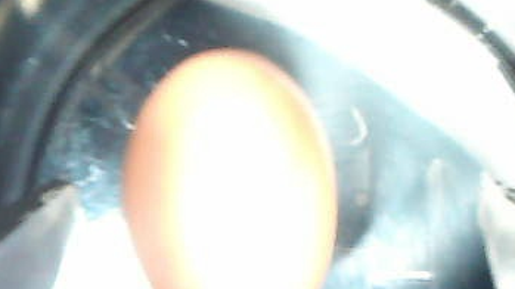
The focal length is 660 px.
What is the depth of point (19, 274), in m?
0.087
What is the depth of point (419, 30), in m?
0.180
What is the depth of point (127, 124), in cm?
17.4
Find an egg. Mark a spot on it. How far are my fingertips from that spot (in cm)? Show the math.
Where the fingertips would meet: at (290, 195), depth ≈ 13.4 cm
Egg: at (227, 173), depth ≈ 11.2 cm
Ahead = object depth - fingertip depth = 11.2 - 13.4 = -2.2 cm
Right of the fingertips ≈ -1.0 cm
Down from the fingertips ≈ -0.8 cm
Distance = √(ahead² + right² + down²) = √((-2.2)² + (-1.0)² + (-0.8)²) = 2.5 cm
